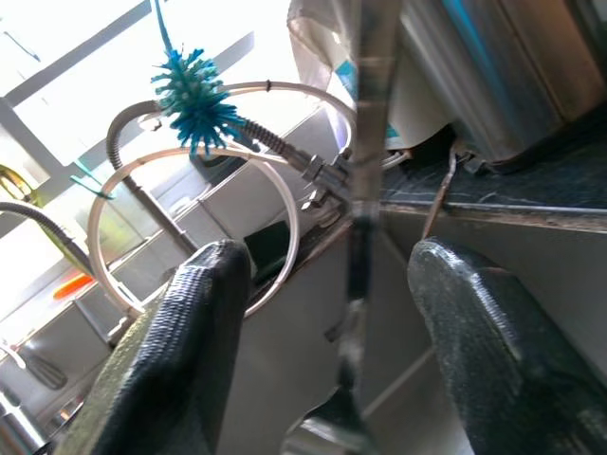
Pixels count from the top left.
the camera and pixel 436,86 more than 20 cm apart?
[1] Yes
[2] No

1

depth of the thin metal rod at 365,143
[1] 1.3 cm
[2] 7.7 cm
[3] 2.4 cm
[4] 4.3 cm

2

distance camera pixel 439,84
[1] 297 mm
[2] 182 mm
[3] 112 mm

1

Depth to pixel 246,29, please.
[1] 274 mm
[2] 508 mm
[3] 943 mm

2

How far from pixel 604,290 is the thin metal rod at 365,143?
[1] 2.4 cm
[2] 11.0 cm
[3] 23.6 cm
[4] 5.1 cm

3

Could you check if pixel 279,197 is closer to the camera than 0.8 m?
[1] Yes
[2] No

1

